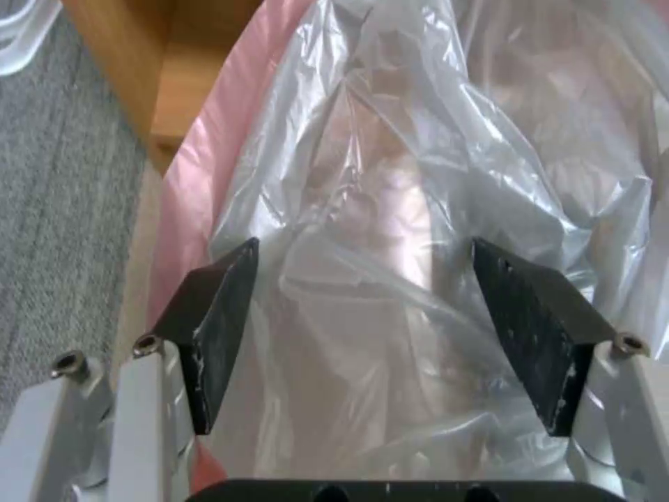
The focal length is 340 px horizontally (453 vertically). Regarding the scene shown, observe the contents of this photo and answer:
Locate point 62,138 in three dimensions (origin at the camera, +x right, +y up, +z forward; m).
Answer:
(-0.340, 0.103, 0.422)

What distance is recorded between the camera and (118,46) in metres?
0.29

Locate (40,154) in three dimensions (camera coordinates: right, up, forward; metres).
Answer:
(-0.360, 0.086, 0.414)

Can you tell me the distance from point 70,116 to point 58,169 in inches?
2.22

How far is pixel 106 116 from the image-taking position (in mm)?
435

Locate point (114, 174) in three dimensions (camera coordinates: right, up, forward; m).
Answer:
(-0.271, 0.068, 0.417)

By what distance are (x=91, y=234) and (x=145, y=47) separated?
0.18m

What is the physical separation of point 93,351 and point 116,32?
0.24m

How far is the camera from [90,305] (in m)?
0.38

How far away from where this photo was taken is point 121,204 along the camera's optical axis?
1.337 ft

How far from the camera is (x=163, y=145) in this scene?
37.5 cm

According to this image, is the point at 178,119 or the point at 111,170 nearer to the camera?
the point at 178,119

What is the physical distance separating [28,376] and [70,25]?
34.9 cm

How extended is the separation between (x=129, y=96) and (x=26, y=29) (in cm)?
27.6

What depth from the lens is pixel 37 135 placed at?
0.42m

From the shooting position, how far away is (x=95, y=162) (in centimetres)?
41.8

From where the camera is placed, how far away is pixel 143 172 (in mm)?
420

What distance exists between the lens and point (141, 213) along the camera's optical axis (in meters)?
0.41

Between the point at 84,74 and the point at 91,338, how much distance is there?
266mm
